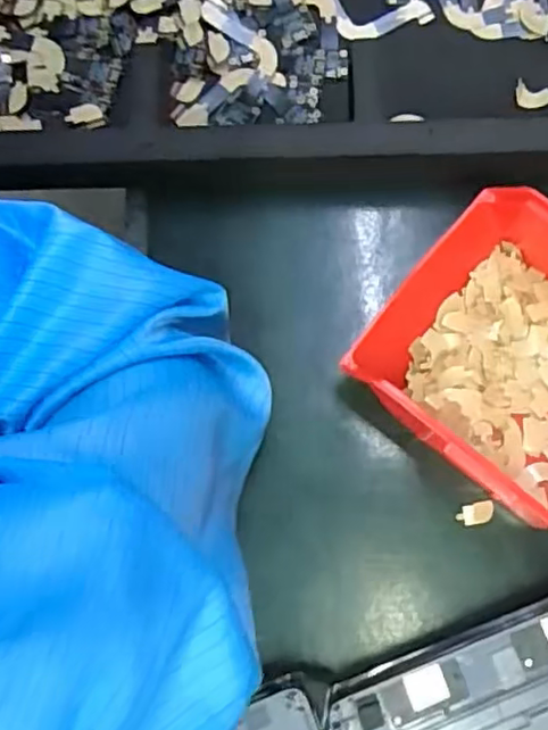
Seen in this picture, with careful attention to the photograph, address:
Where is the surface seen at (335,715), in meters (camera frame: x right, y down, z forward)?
(0.029, 0.156, 0.313)

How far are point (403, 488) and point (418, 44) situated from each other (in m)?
0.253

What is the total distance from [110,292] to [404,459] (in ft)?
0.579

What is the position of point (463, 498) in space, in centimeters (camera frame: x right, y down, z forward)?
(9.8, 6.8, 35.1)

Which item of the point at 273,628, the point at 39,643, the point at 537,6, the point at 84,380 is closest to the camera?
the point at 39,643

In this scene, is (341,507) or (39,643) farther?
(341,507)

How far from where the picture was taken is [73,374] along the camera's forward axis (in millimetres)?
252

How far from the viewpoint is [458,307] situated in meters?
0.356

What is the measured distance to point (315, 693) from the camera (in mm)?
317

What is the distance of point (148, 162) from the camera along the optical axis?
366mm

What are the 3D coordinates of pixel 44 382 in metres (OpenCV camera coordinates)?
(-0.078, 0.006, 0.250)

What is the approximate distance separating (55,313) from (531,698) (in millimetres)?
263

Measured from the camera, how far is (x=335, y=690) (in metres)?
0.320

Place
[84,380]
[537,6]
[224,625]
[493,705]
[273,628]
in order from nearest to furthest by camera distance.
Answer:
[224,625], [84,380], [493,705], [273,628], [537,6]

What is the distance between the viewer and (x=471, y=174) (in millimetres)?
362

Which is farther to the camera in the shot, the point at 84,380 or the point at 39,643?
the point at 84,380

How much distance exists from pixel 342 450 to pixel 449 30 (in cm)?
25.1

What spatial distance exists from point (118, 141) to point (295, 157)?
92mm

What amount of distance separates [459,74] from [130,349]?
25.8 cm

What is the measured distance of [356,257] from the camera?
1.256 ft

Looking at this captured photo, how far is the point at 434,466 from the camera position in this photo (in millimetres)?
356

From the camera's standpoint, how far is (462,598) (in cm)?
34.1
